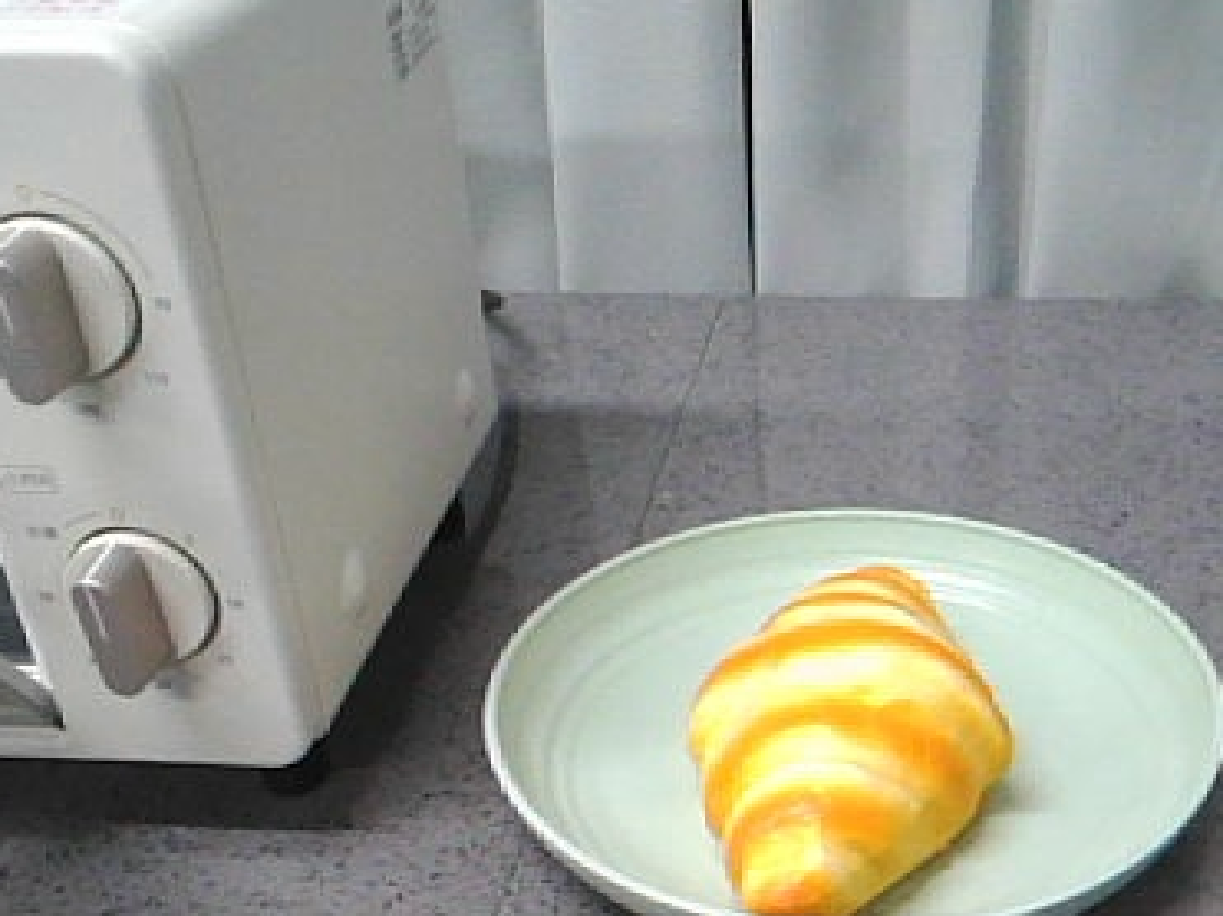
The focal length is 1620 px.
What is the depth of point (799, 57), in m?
0.687
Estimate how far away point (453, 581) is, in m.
0.541
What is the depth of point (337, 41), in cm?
41.3
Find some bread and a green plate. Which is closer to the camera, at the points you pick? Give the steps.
Bread: at (848, 743), depth ≈ 38.3 cm
Green plate: at (1115, 663), depth ≈ 46.0 cm
Comparison: 38.3 < 46.0
Closer to the camera: bread
